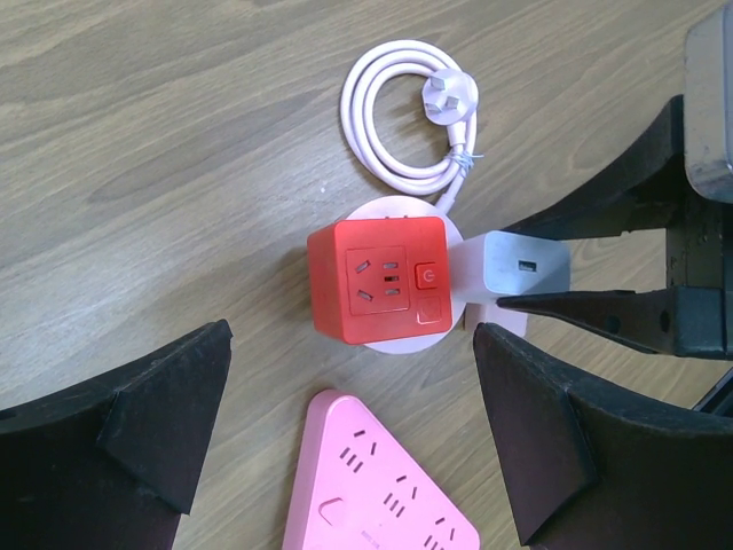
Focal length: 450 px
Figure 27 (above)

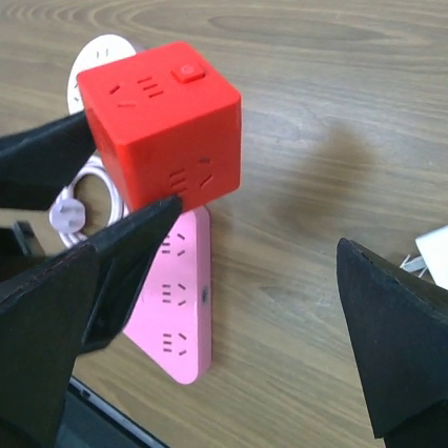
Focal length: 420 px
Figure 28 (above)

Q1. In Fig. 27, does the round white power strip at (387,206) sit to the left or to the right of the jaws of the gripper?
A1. right

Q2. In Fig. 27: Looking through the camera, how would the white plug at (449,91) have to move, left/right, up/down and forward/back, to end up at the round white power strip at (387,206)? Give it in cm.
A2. left by 4.2cm, then down by 8.0cm, then back by 1.7cm

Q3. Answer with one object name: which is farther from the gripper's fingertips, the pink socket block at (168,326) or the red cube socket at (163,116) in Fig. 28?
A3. the pink socket block

